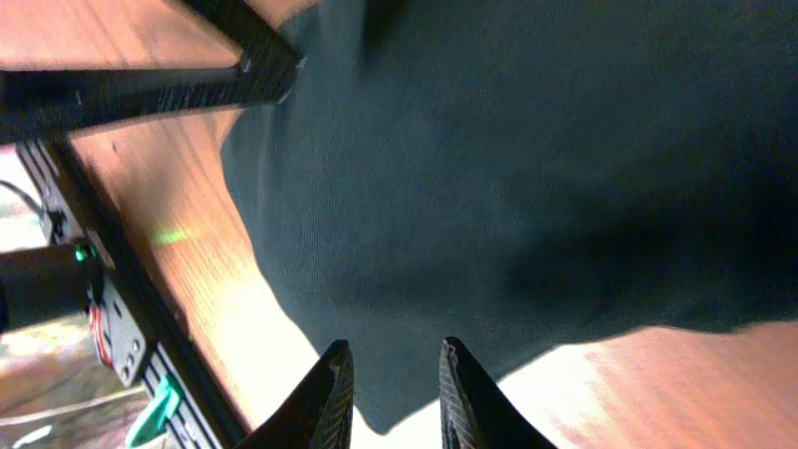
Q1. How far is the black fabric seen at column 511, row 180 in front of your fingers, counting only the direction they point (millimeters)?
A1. about 74 mm

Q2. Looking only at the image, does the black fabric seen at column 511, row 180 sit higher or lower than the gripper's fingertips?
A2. higher

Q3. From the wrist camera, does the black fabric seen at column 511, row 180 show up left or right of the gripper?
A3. right

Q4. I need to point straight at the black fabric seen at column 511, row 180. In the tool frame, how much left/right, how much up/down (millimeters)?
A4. 44 mm to the right, then 22 mm up

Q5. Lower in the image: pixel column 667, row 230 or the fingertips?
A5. the fingertips

